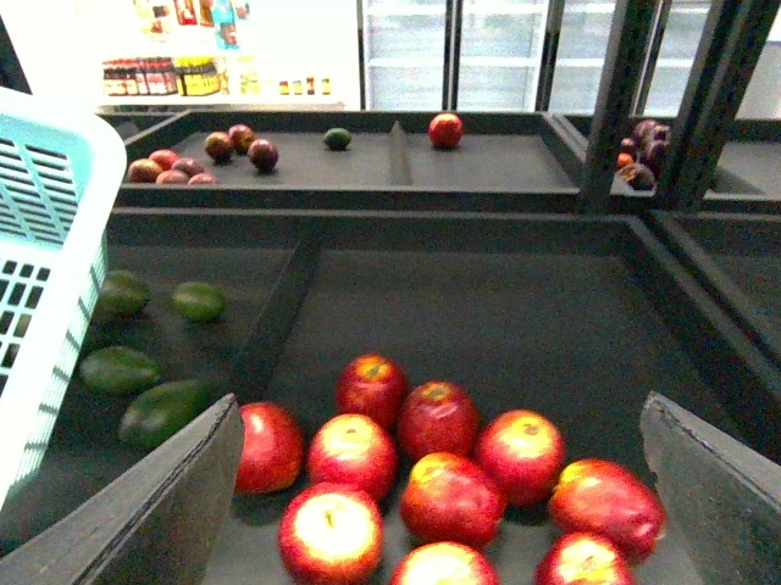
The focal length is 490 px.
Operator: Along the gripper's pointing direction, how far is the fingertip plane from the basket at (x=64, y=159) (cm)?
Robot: The basket at (x=64, y=159): 27.0 cm.
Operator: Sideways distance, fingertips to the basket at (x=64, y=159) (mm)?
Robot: Estimate: 242 mm left.
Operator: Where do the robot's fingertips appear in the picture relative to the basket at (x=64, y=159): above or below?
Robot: The robot's fingertips appear below the basket at (x=64, y=159) in the picture.
